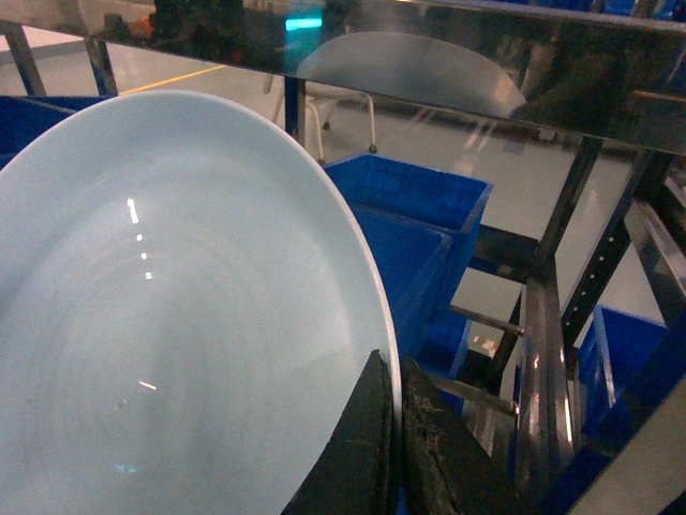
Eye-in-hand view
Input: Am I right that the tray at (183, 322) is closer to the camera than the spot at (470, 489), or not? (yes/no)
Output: no
